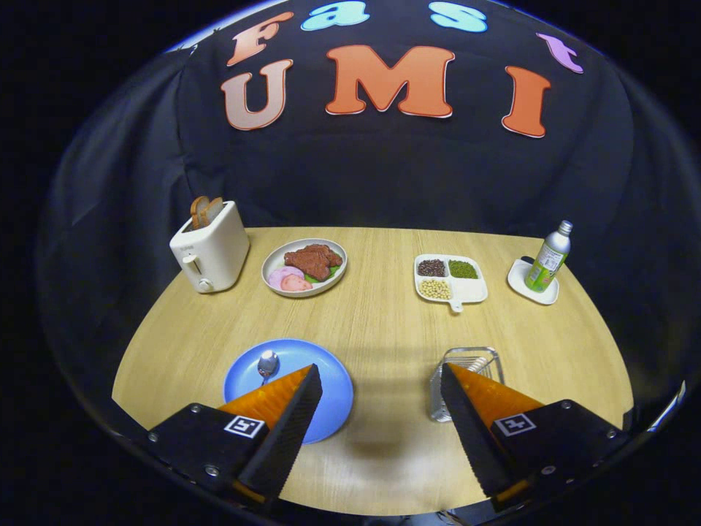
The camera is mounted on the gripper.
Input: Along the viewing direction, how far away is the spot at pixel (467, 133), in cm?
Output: 51.1cm
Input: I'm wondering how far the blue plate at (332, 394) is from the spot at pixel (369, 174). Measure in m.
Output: 0.638m
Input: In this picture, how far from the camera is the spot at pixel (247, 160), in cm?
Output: 69.9cm
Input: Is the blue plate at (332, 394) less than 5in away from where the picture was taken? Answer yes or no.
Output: no
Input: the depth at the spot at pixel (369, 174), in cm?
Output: 66.1cm
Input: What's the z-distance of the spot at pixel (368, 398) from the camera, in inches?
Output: 11.3in
